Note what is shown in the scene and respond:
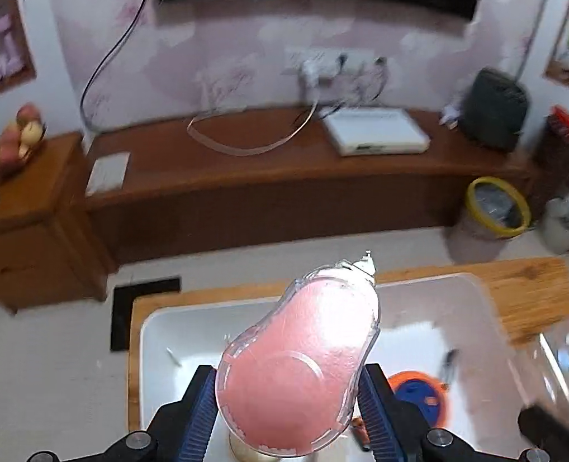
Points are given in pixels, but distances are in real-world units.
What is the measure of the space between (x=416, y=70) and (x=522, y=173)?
57.8 centimetres

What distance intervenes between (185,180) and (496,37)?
1.322 metres

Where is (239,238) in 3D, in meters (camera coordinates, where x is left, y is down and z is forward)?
(0.152, 0.023, 1.160)

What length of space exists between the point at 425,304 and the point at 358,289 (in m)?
0.244

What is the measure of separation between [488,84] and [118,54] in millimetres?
1271

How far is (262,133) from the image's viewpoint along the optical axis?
1089 millimetres

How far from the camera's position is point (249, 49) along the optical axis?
3.388ft

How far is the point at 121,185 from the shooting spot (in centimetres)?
91.6

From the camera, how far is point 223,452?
9.89 inches

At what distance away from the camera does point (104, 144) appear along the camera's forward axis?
106.6cm

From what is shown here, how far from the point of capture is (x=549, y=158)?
1114 millimetres

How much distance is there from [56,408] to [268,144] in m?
1.066

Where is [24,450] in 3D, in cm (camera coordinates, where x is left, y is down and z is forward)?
(82.7, 63.9, 67.3)

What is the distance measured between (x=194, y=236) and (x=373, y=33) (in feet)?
3.078

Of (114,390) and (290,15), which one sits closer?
(114,390)

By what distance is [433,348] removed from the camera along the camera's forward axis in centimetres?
32.8

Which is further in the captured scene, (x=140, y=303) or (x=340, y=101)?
(x=340, y=101)

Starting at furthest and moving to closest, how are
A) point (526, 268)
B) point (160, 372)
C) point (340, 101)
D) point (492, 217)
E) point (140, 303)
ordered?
point (340, 101) → point (492, 217) → point (526, 268) → point (140, 303) → point (160, 372)

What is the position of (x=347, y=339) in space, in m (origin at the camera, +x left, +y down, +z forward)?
(-0.020, 0.033, 0.101)

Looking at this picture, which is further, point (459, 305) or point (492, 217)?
point (492, 217)

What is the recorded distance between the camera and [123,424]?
0.785m

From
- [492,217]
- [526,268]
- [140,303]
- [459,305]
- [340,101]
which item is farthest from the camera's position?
[340,101]

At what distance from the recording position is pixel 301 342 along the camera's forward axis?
0.100 m
